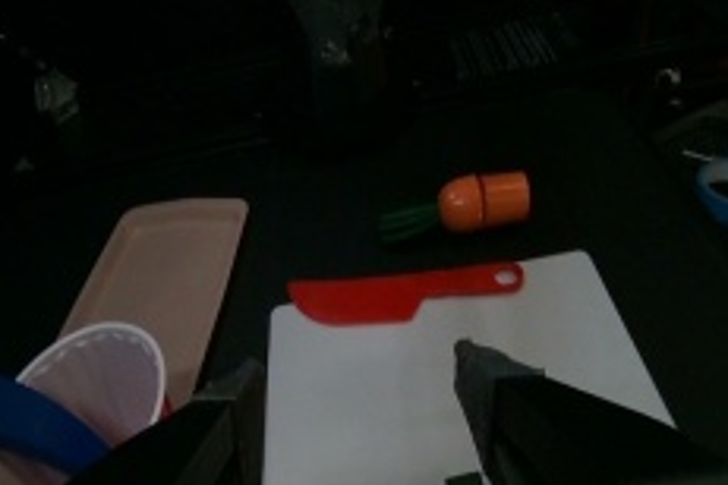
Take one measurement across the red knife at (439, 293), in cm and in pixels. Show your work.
Physical span ~ 17.3 cm
Opposite edges: (299, 307), (521, 285)
Span in pixels = sqrt((521 - 299)**2 + (307 - 285)**2) = 223 px
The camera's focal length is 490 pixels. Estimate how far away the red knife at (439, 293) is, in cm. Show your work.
Distance = focal length * physical span / span in pixels = 490 * 17.3 / 223 = 38.0 cm
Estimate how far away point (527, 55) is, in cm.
57.8
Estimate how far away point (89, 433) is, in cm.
26.6
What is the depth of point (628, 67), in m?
0.521
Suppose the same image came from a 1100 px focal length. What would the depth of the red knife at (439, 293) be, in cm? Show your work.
Distance = focal length * physical span / span in pixels = 1100 * 17.3 / 223 = 85.3 cm
